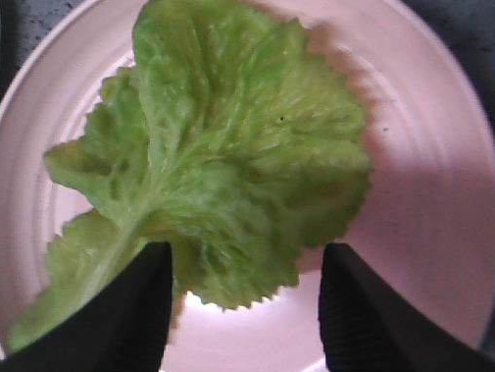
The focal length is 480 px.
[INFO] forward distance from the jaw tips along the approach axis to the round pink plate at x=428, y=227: 5 centimeters
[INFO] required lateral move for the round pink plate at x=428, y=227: right
